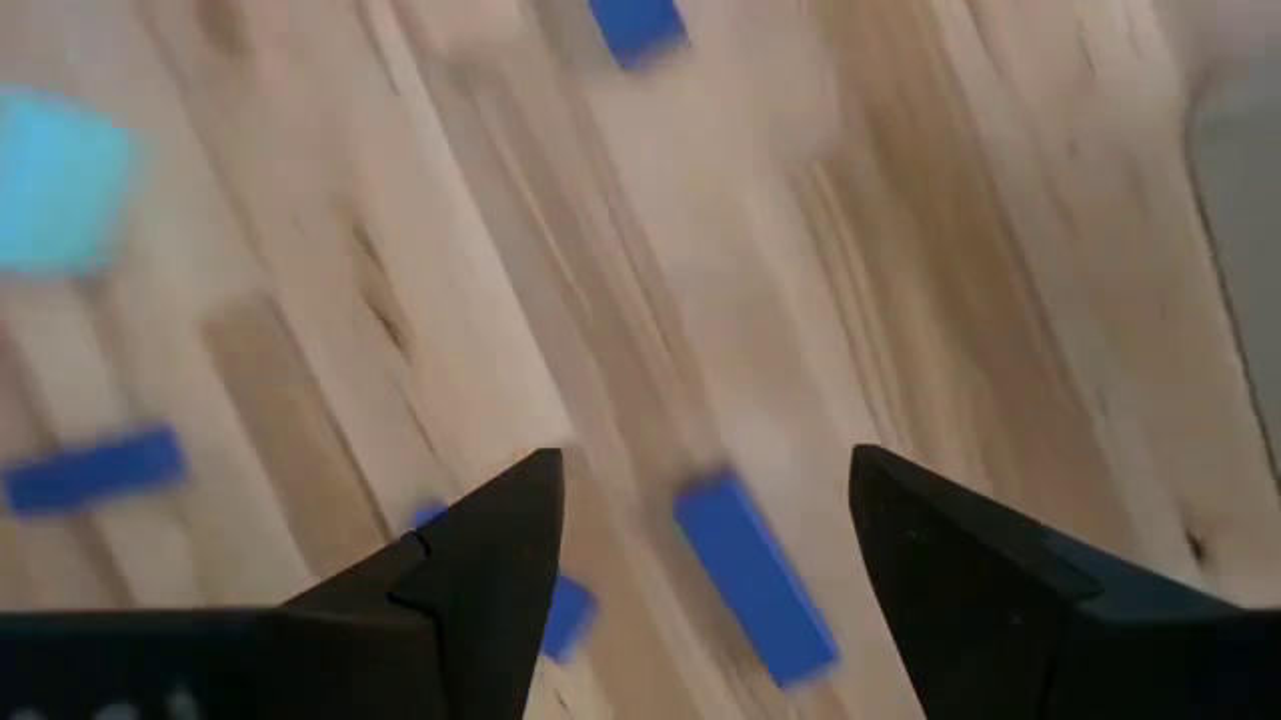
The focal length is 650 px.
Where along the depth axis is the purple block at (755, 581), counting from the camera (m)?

0.229 m.

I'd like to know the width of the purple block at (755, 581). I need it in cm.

2.8 cm.

